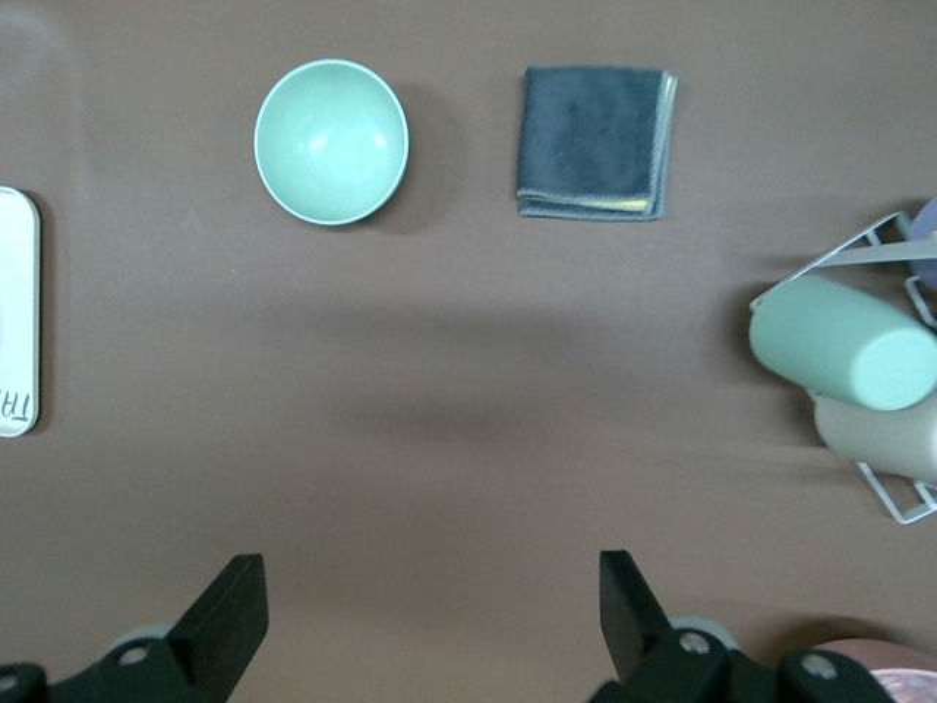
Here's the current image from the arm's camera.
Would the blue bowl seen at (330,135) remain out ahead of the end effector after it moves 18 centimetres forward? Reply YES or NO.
YES.
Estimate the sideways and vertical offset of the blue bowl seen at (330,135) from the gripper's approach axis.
Left by 11.4 centimetres, up by 21.6 centimetres.
